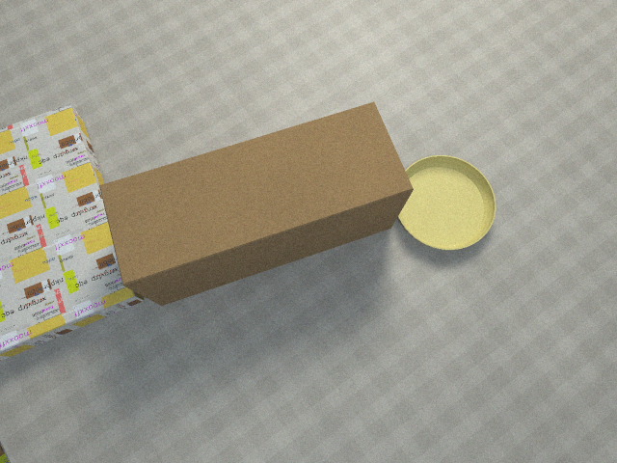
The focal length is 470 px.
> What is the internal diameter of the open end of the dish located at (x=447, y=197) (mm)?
roughly 81 millimeters
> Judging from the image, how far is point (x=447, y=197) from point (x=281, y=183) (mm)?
roughly 161 millimeters
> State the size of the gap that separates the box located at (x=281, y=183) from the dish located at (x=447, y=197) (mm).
roughly 6 millimeters
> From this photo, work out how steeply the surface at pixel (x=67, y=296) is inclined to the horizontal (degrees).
roughly 0 degrees
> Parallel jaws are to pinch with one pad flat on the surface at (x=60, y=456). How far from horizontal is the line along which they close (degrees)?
roughly 90 degrees
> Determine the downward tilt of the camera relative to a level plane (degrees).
roughly 72 degrees
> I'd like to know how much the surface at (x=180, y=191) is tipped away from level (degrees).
roughly 0 degrees
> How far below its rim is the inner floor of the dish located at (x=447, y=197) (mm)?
roughly 10 millimeters
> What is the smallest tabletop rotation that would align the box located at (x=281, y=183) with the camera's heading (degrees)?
roughly 69 degrees
